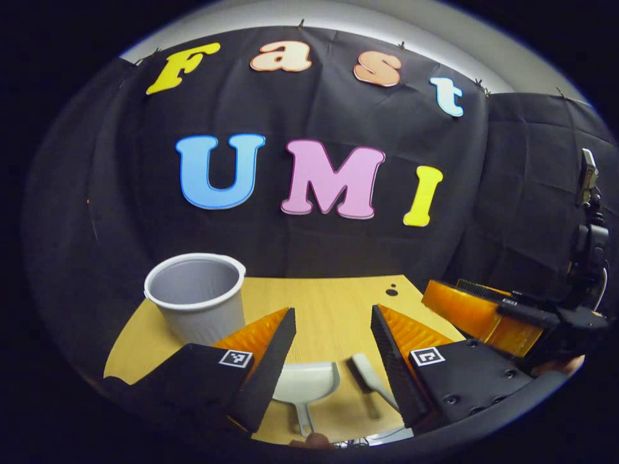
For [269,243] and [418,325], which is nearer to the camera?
[418,325]

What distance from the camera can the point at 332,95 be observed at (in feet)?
1.210

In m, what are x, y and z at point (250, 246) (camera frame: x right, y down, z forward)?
(-0.150, 0.041, 0.506)

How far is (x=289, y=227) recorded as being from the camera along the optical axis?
1.656ft

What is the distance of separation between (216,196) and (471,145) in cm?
75.9

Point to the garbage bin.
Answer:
(198, 305)

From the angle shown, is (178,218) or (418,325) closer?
(418,325)

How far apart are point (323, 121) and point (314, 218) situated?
0.875ft

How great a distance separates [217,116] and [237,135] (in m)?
0.078

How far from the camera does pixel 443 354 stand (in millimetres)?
57

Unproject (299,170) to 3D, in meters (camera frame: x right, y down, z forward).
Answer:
(-0.025, -0.159, 0.450)

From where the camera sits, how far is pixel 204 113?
1.170ft

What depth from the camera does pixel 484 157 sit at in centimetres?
45.4

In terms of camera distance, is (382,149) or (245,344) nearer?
(245,344)

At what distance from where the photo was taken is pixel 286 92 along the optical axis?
36.3 centimetres

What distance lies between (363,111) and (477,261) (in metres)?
0.601

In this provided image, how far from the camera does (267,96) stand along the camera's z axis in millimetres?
364

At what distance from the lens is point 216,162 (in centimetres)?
41.1
